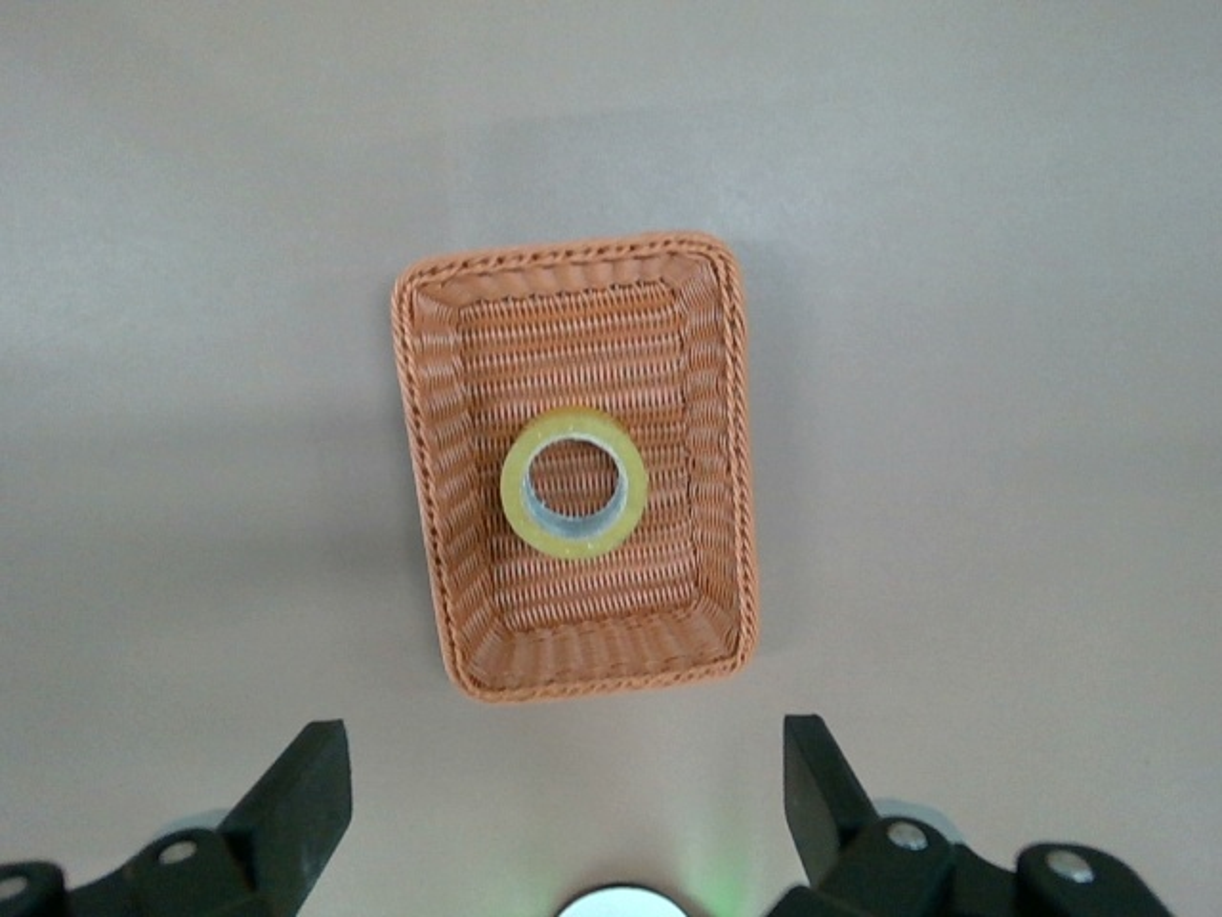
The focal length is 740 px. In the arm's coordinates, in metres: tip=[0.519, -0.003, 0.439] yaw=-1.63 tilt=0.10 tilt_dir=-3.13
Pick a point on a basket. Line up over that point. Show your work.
Basket: pixel (453, 572)
Where the gripper would land: (592, 425)
Offset right in the picture: about -0.107 m
Offset up in the picture: about -0.106 m
Picture right, in the arm's axes = (cos(yaw), sin(yaw)) = (cos(-1.63), sin(-1.63)) = (-0.059, -0.998)
Picture up, in the arm's axes = (-sin(yaw), cos(yaw)) = (0.998, -0.059)
Move = offset right * picture right + offset up * picture up = -0.107 * (-0.059, -0.998) + (-0.106) * (0.998, -0.059) = (-0.099, 0.113) m
Goal = tip + move = (0.519, -0.003) + (-0.099, 0.113) = (0.420, 0.110) m
Distance to move = sqrt((-0.099)^2 + 0.113^2) = 0.150 m
Already lined up (within 0.02 m)? 0.150 >= 0.02, so no
